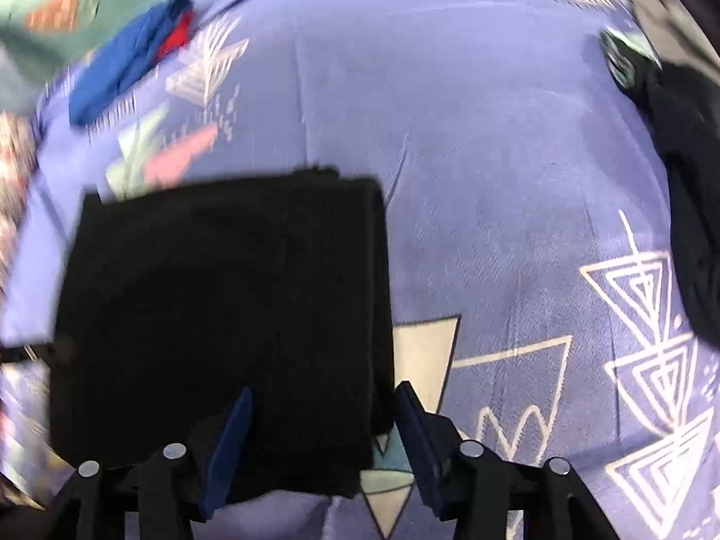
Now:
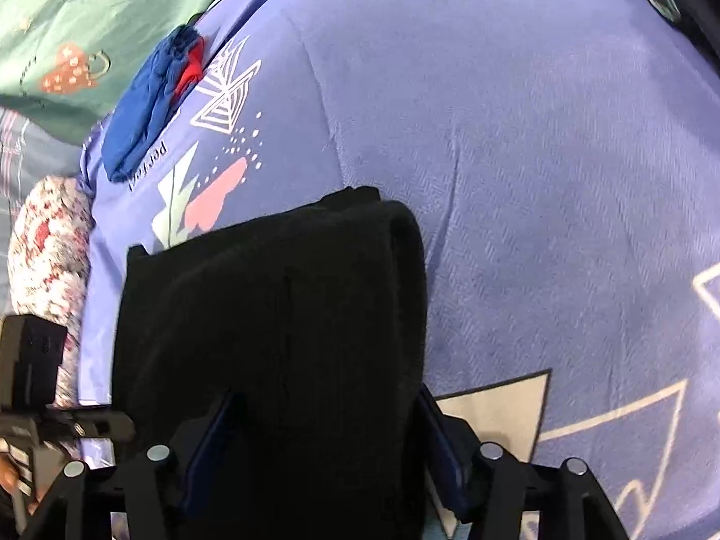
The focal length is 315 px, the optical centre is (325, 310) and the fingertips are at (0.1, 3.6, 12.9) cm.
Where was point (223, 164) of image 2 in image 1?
[192, 127]
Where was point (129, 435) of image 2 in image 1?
[69, 355]
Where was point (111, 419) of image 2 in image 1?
[56, 345]
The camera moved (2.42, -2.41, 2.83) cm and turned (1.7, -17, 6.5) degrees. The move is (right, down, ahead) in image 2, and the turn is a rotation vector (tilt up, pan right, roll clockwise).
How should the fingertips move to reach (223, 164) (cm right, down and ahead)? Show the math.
In image 1: (192, 127)
Lens distortion: too large to triangulate
Depth ≈ 24.2 cm
Right of the camera ≈ -8.9 cm
Down from the camera ≈ -12.7 cm
Offset = (right, down, depth) - fingertips = (-8.9, -12.7, 24.2) - (0.1, 3.6, 12.9) = (-9.0, -16.3, 11.3) cm
If I closed now, would that point be between the fingertips? no
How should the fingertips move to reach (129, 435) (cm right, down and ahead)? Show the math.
In image 1: (69, 355)
Lens distortion: too large to triangulate
Depth ≈ 16.4 cm
Right of the camera ≈ -12.8 cm
Down from the camera ≈ 8.1 cm
Offset = (right, down, depth) - fingertips = (-12.8, 8.1, 16.4) - (0.1, 3.6, 12.9) = (-12.9, 4.5, 3.5) cm
If I closed now, would that point be between the fingertips? no
